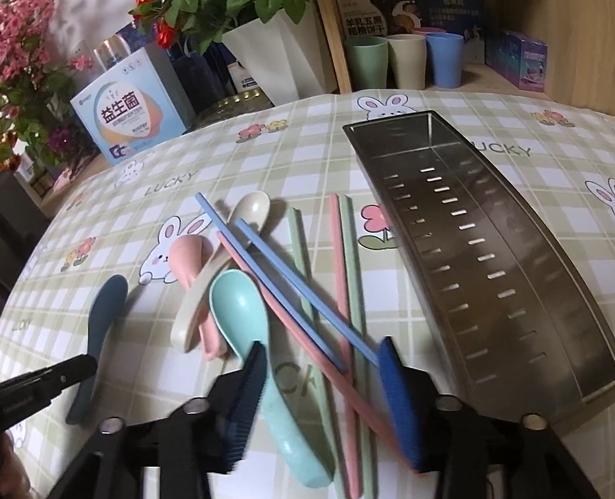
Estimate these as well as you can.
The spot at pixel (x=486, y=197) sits 20.0 cm from the camera.
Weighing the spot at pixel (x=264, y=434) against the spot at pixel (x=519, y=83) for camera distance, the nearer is the spot at pixel (x=264, y=434).
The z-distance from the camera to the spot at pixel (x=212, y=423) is 6.8 cm.
